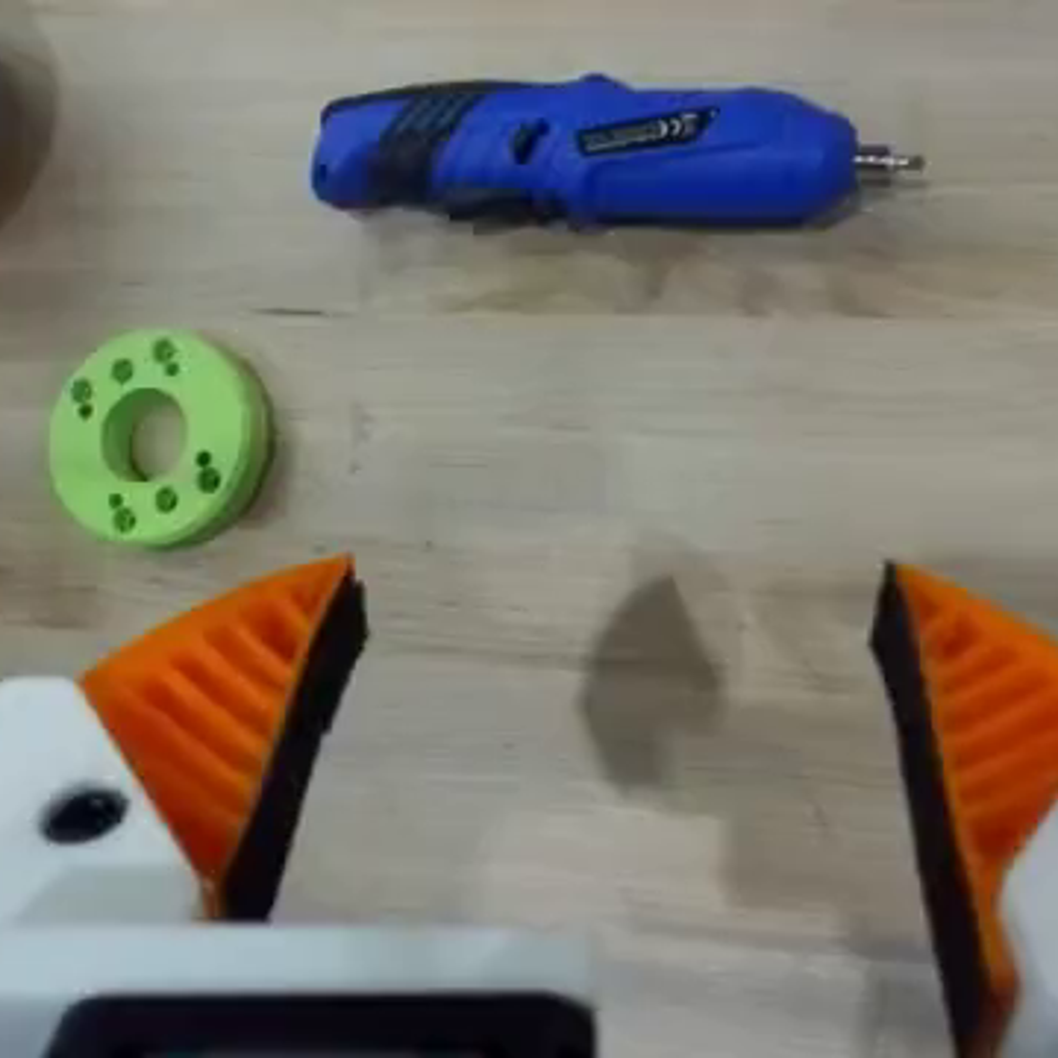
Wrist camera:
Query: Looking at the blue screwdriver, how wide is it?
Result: 2.0in
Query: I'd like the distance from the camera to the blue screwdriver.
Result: 15.1in
